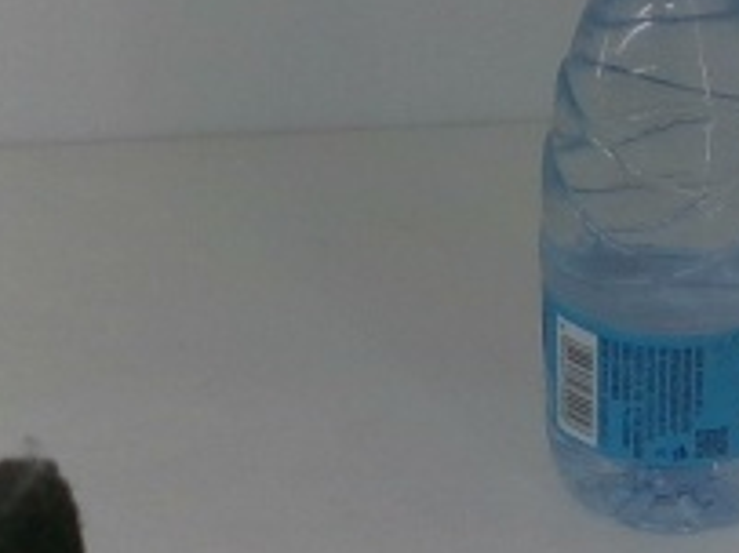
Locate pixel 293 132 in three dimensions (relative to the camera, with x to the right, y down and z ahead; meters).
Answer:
(-0.031, -0.057, 0.660)

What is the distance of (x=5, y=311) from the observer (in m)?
0.549

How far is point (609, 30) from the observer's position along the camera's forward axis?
380 mm

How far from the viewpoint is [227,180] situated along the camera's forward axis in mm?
627

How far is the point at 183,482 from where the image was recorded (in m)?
0.465

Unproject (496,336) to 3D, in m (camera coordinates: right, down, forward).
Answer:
(0.040, 0.019, 0.520)

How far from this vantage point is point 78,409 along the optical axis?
1.637 ft

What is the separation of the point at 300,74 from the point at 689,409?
290mm

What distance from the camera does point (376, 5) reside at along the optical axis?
24.90 inches

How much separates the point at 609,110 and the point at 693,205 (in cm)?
3.0

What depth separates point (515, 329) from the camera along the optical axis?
523mm

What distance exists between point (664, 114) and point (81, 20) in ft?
1.058

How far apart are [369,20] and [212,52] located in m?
0.063

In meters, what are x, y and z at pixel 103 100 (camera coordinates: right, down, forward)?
(-0.105, -0.070, 0.659)

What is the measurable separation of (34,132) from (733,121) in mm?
360

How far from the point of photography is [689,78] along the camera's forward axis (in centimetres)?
37.7

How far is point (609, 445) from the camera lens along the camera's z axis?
417mm
